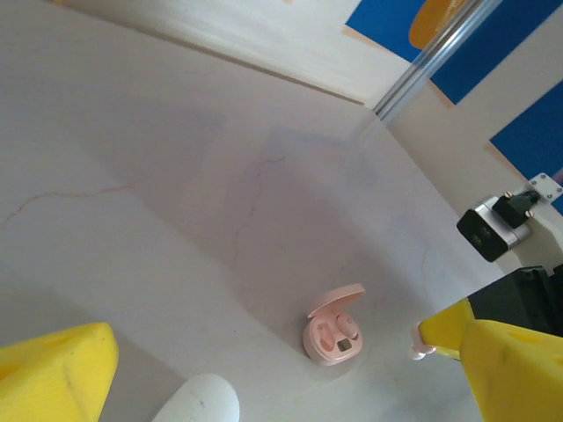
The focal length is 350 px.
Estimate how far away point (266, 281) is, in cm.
30.6
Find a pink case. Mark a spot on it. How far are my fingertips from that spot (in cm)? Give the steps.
Where the fingertips would meet: at (287, 339), depth ≈ 9.4 cm
Pink case: at (332, 338), depth ≈ 28.3 cm
Ahead = object depth − fingertip depth = 28.3 − 9.4 = 18.9 cm
Right of the fingertips ≈ 4.0 cm
Down from the fingertips ≈ 7.0 cm
Distance = √(ahead² + right² + down²) = √(18.9² + 4.0² + 7.0²) = 20.5 cm
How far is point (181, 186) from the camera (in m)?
0.324
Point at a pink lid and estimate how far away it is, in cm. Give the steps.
Position in the image: (332, 301)
Opposite edges: (310, 308), (364, 290)
Size in the image = √((364 − 310)² + (308 − 290)²) = 57 px
True size ≈ 4.9 cm
Depth = focal length × true size ÷ size in the image = 350 × 4.9 ÷ 57 = 30.1 cm
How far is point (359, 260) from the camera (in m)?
0.406
